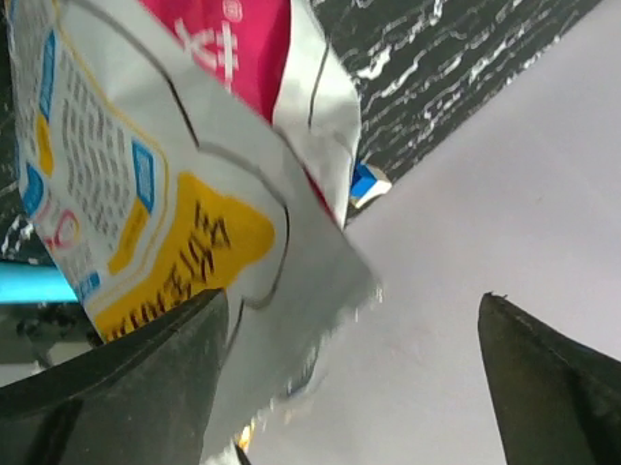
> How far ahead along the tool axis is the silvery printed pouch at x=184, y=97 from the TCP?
Roughly 2.6 inches.
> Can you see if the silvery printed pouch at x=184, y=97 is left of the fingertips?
Yes
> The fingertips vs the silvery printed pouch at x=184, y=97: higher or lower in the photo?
Lower.
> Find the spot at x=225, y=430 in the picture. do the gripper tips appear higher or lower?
Higher.
